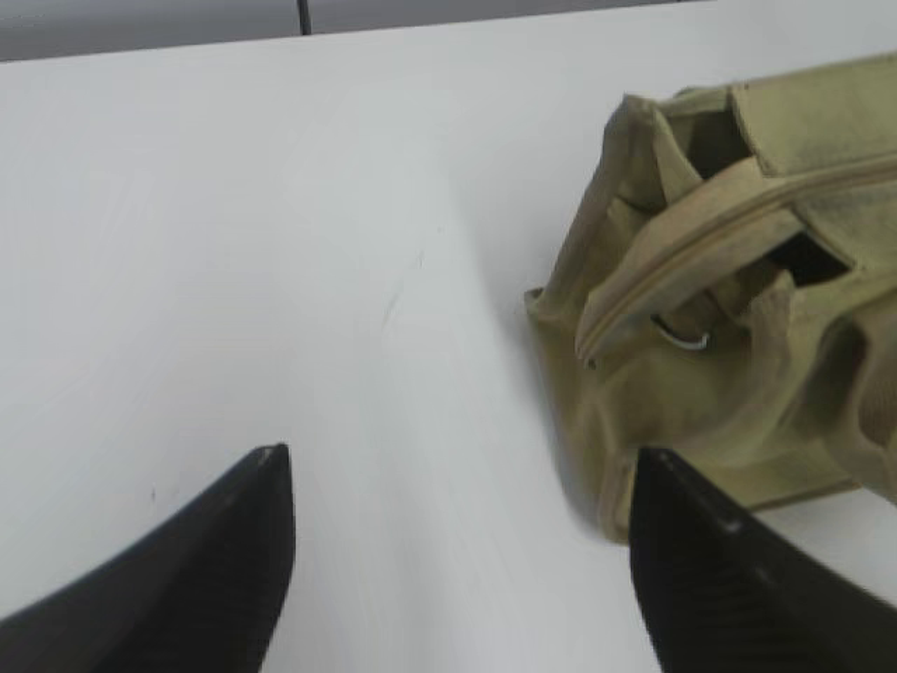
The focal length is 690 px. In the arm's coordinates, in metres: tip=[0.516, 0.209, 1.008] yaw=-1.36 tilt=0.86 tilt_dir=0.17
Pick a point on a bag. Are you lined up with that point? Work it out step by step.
Bag: at (729, 281)
Where the gripper would land if lowered straight down: (429, 612)
Error right in the picture ≈ 0.097 m
Error up in the picture ≈ 0.093 m
Picture right, in the arm's axes = (cos(yaw), sin(yaw)) = (cos(-1.36), sin(-1.36)) = (0.209, -0.978)
Picture up, in the arm's axes = (-sin(yaw), cos(yaw)) = (0.978, 0.209)
Move = error right · picture right + error up · picture up = 0.097 · (0.209, -0.978) + 0.093 · (0.978, 0.209) = (0.111, -0.075) m
New position = tip + move = (0.516, 0.209) + (0.111, -0.075) = (0.627, 0.134) m
Distance to move = √(0.111² + (-0.075)²) = 0.134 m
Lined up (within 0.02 m)? 0.134 ≥ 0.02, so no
